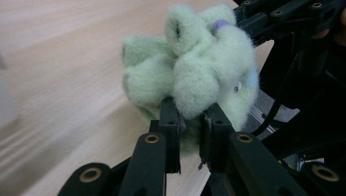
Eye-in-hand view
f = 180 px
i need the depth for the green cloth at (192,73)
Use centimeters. 7.8
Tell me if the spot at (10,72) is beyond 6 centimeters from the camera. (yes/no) Yes.
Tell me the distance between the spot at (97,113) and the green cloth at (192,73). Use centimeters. 9.9
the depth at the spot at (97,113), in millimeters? 144
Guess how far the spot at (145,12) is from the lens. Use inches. 9.4
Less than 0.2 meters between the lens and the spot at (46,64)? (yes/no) Yes.
